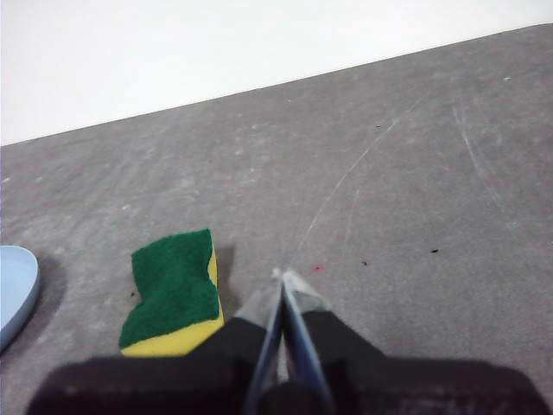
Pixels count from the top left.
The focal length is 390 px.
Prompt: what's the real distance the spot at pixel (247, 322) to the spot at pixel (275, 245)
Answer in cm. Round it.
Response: 25

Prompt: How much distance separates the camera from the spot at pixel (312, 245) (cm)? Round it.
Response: 33

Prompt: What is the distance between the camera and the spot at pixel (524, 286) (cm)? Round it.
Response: 25

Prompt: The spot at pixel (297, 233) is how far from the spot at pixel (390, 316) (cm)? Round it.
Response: 12

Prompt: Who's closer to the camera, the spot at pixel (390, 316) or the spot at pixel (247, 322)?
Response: spot at pixel (247, 322)

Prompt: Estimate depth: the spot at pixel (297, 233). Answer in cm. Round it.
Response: 35

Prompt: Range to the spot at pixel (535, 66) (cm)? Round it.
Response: 53

